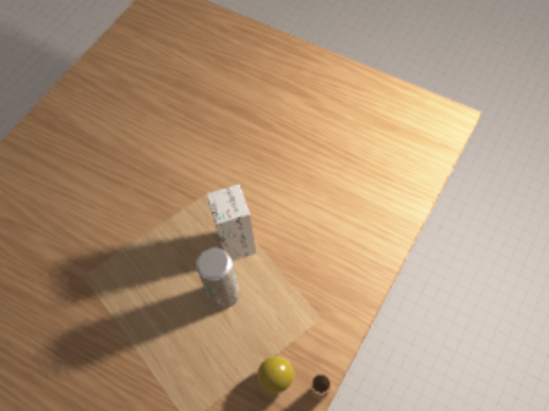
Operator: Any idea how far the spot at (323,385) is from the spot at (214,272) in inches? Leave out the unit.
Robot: 9.9
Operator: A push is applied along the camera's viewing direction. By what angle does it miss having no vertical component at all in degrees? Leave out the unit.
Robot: 60
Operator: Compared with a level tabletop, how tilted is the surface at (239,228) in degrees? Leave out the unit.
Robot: 90
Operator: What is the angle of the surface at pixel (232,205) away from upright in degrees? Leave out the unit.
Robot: 90
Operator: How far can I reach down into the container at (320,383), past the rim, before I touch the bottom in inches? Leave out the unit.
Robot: 1.9
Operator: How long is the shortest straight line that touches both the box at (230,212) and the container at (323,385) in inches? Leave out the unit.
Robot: 9.8
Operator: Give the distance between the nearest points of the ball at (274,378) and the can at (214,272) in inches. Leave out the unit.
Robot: 4.5
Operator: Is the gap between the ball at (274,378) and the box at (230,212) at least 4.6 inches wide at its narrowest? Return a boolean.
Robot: True
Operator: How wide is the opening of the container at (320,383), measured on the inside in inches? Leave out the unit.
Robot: 1.1
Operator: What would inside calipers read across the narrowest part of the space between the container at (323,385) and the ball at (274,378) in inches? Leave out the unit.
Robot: 1.1
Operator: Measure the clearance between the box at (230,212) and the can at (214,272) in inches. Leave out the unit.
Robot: 1.3
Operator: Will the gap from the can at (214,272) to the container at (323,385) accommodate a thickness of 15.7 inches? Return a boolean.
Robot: False
